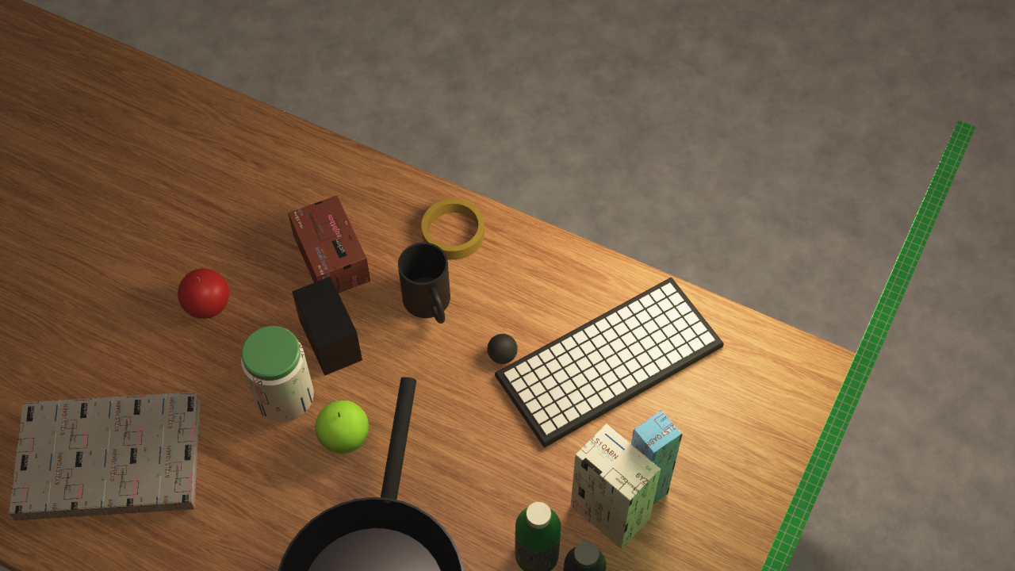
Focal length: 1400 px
Depth of the jar at (277, 373) from the viewer? 1.82 meters.
Depth of the bottle at (538, 538) from the viewer? 1.72 meters.
Depth of the mug at (424, 270) from the viewer? 2.03 meters.
Depth of the point at (344, 326) from the viewer? 1.91 meters.
Depth of the point at (728, 552) from the viewer? 1.83 meters.
Depth of the point at (567, 130) from the viewer? 3.03 meters.
Tell which is farther away: the point at (988, 441) or the point at (553, 437). The point at (988, 441).
